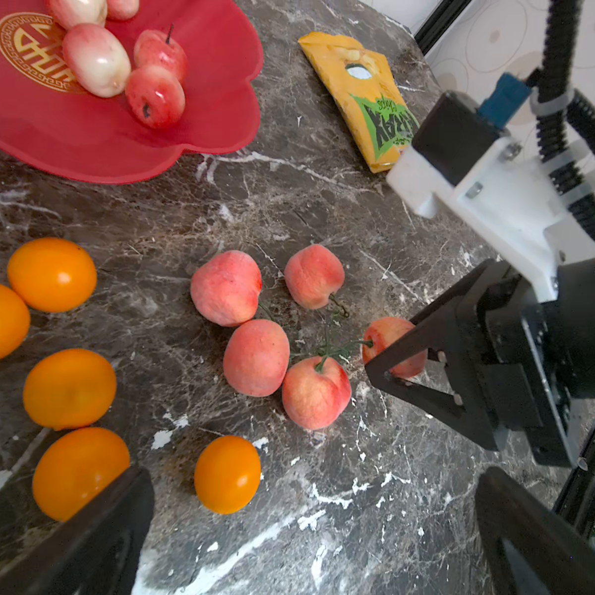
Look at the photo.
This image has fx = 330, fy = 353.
Q1. To center the gripper's aim on the snack bag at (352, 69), which vertical direction in the camera picture?
A1. up

Q2. How far off are the gripper fingertips from the pink fruit at (259, 350) in cm?
A2. 9.2

Q3. how far sideways is the snack bag from the tool tip
[cm] Positive means right.
A3. 4.8

